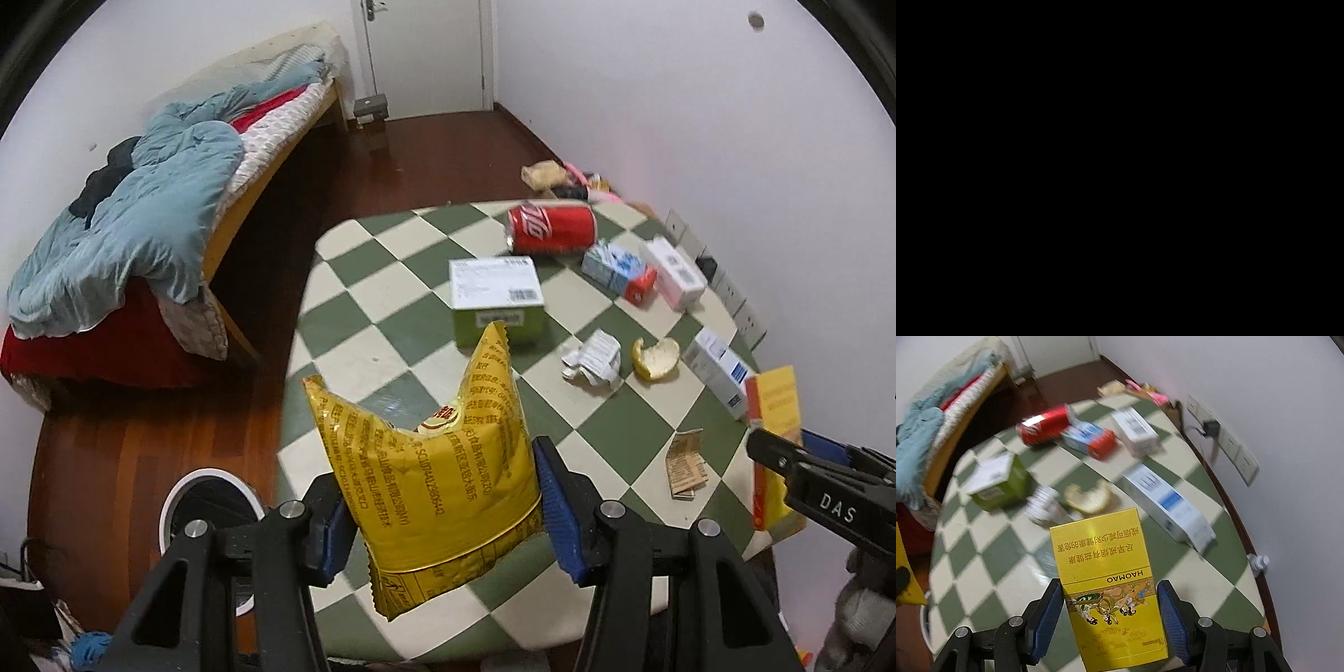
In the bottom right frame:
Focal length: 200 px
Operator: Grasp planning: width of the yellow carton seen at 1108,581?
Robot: 5.3 cm
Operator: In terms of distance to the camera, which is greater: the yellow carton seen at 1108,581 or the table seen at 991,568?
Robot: the table
